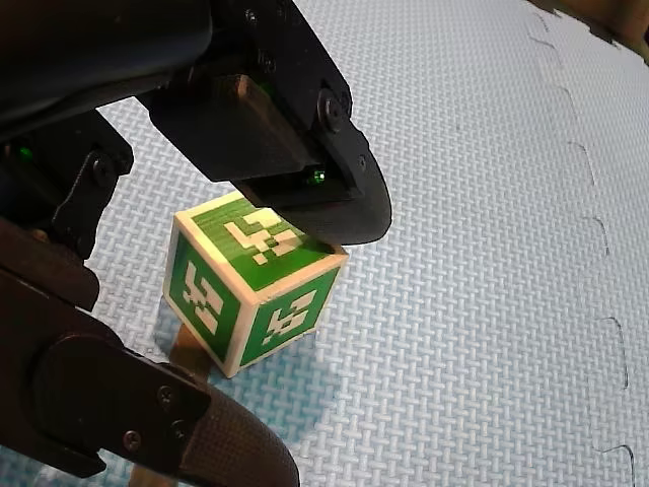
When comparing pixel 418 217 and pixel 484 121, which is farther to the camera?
pixel 484 121

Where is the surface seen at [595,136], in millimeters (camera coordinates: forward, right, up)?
(320, 163, 72)

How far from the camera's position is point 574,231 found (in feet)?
0.87

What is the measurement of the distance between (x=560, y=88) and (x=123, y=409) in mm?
330

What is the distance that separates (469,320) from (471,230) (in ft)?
0.14

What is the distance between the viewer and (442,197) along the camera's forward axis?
0.26m

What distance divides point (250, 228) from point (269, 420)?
0.182ft

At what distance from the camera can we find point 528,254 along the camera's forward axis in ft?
0.81

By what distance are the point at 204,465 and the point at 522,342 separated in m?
0.15

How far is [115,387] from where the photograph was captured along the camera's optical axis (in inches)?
3.59

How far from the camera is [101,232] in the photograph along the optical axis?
0.21m

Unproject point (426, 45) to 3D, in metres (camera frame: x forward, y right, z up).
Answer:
(0.331, 0.072, 0.117)

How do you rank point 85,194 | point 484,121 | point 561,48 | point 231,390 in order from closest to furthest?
point 85,194 → point 231,390 → point 484,121 → point 561,48

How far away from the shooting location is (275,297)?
0.491ft

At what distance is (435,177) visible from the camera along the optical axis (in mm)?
262

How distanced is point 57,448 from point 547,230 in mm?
223

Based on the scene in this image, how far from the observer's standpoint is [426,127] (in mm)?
282

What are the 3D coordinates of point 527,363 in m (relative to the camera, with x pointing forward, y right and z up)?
(0.215, 0.080, -0.030)

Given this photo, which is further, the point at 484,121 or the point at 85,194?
the point at 484,121

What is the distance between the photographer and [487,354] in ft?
0.70

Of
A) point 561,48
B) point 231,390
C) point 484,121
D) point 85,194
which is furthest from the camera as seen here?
point 561,48

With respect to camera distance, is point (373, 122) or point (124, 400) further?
point (373, 122)

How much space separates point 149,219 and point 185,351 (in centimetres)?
4.8
